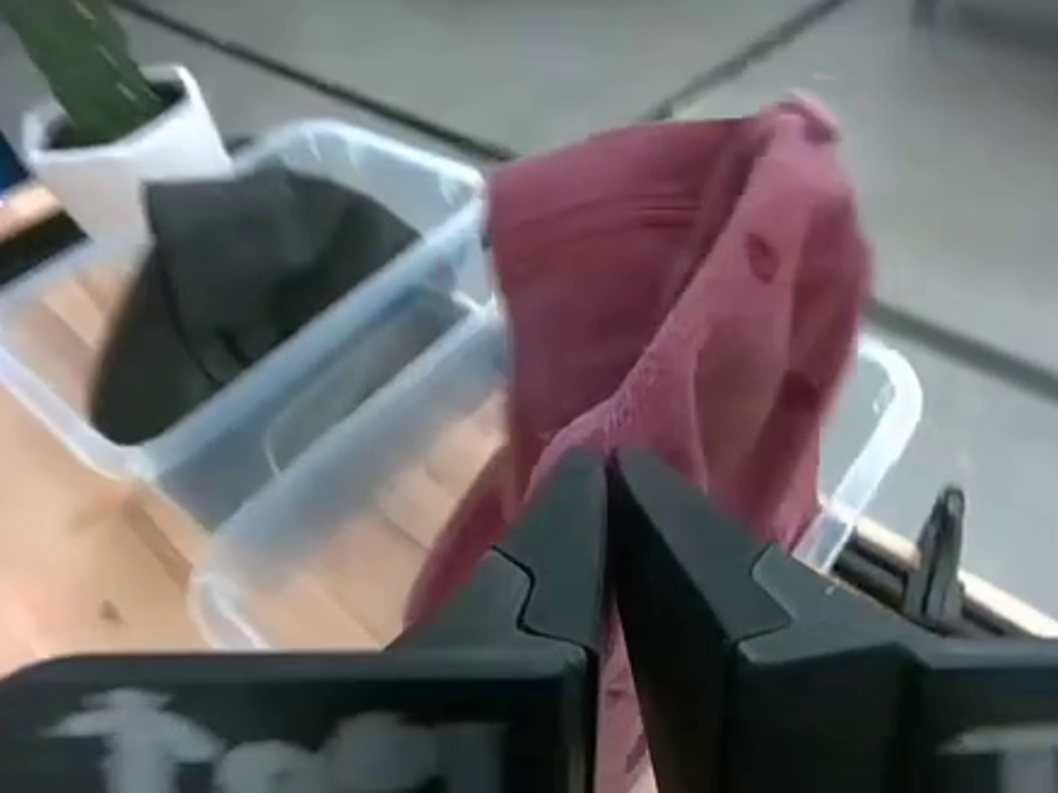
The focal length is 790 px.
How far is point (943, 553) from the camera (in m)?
0.388
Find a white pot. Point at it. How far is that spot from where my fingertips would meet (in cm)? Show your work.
Where the fingertips would meet: pixel (621, 488), depth ≈ 10.9 cm
White pot: pixel (172, 150), depth ≈ 58.6 cm
Forward = object depth − fingertip depth = 58.6 − 10.9 = 47.7 cm
Right of the fingertips ≈ -29.1 cm
Down from the fingertips ≈ -17.2 cm
Total distance = √(forward² + right² + down²) = √(47.7² + (-29.1)² + (-17.2)²) = 58.5 cm
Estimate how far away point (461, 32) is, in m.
3.212
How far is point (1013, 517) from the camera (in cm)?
138.4
